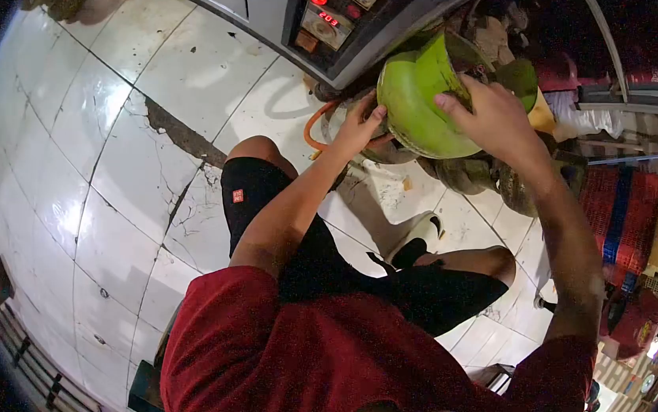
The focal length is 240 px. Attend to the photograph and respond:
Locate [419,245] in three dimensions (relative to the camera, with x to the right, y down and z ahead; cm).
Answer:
(33.0, 14.6, 84.3)

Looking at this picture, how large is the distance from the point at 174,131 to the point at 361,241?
2.431 ft

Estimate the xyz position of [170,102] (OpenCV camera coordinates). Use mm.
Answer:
(-527, -332, 625)

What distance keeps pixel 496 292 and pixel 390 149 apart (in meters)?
0.462

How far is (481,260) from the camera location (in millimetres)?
488

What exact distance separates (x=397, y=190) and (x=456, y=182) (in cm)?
21.8

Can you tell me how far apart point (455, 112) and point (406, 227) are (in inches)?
26.81

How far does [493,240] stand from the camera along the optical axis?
1.057m

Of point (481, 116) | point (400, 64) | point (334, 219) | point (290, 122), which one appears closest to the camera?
point (481, 116)

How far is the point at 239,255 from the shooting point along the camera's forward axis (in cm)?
34.6

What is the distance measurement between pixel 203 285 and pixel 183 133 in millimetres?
594

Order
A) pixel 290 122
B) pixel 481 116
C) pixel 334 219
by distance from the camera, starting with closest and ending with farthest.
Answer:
pixel 481 116
pixel 290 122
pixel 334 219

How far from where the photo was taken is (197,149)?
67.8 cm

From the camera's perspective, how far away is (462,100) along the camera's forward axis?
24.1cm

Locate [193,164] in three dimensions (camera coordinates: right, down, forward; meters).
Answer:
(-0.435, -0.129, 0.685)

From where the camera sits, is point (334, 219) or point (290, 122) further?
point (334, 219)

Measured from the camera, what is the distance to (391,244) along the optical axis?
89.1 cm

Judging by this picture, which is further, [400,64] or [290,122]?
[290,122]

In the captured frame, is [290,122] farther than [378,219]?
No

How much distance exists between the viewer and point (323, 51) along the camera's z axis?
45.8 cm

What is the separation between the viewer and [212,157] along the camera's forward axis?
2.276 ft

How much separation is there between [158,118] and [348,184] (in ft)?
2.282

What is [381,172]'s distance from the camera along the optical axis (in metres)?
0.833
